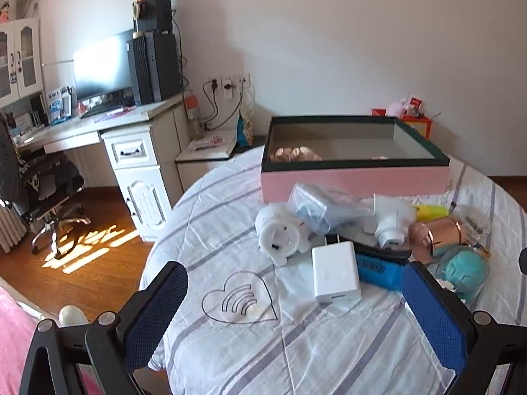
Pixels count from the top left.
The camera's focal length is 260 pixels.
Quick one: depth of the striped bedspread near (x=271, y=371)? Round it. Write numbers in words.
fifteen centimetres
Let me know whether the white charger exceeds 7 centimetres in width. Answer yes or no.
no
Distance from the white charger near (x=334, y=261) to the striped bedspread near (x=271, y=371)? Round it. Write numbers in words.
eleven centimetres
